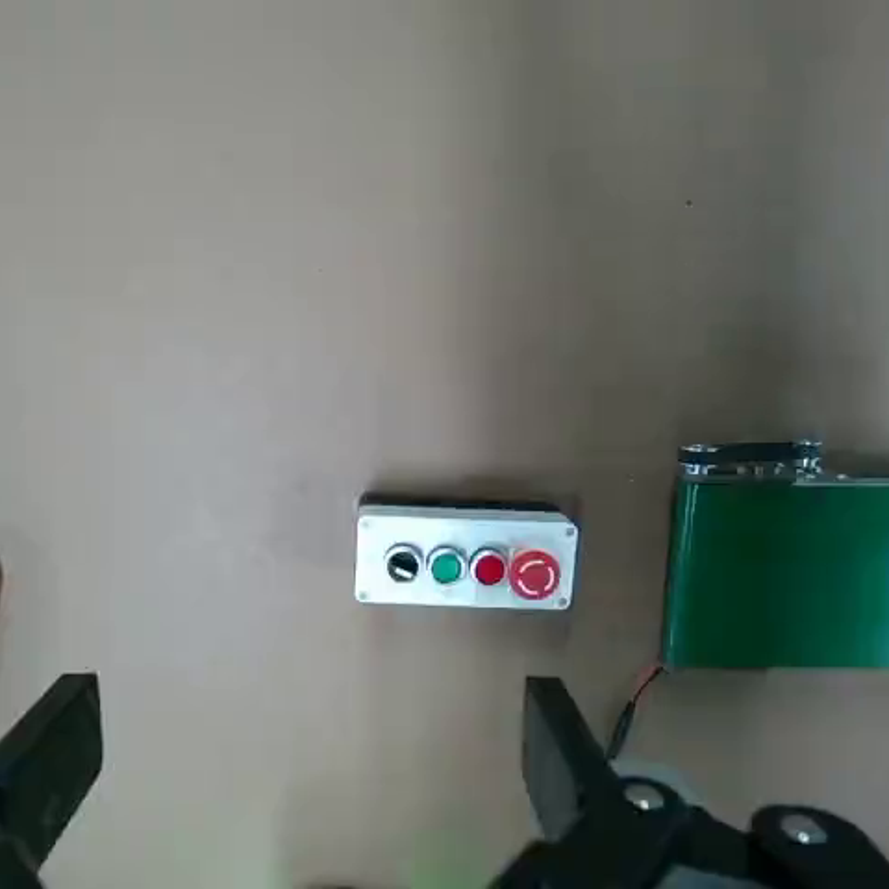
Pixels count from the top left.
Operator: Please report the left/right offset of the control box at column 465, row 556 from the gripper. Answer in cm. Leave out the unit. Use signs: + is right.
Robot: 8.7
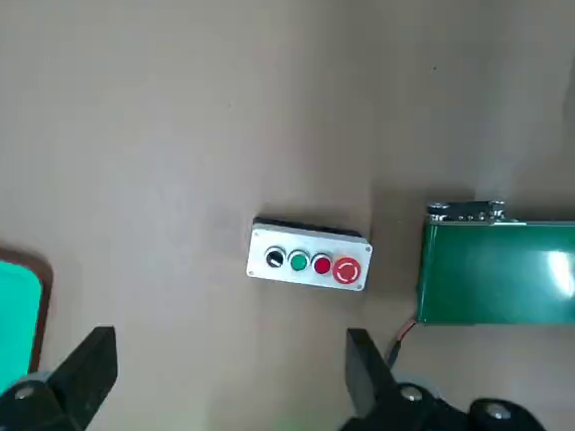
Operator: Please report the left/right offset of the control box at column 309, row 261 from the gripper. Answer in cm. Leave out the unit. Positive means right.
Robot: 7.9
